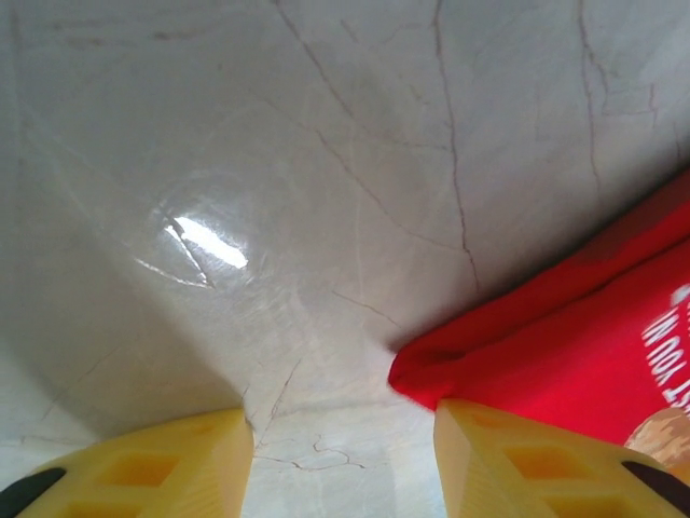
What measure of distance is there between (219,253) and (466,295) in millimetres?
45

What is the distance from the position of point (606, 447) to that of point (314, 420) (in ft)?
0.176

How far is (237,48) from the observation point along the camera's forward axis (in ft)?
0.117

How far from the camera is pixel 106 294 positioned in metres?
0.049

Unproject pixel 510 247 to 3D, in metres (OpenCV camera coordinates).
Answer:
(0.028, -0.002, 0.069)

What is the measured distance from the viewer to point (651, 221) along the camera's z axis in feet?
0.240

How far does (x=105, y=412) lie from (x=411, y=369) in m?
0.055

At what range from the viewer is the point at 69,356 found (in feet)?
0.179

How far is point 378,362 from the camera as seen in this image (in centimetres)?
8.2

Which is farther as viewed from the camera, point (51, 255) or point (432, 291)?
point (432, 291)

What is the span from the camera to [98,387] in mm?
62

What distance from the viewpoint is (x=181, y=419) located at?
0.076m

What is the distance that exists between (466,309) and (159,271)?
5.5 cm

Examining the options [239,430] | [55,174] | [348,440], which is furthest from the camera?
[348,440]

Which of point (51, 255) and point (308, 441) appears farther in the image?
point (308, 441)

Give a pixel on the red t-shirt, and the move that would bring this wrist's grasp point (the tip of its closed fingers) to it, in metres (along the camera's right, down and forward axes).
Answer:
[561,357], offset (0.042, -0.017, -0.013)

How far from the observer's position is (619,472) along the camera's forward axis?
0.061m

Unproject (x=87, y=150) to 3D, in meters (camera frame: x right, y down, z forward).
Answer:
(-0.022, -0.010, 0.038)
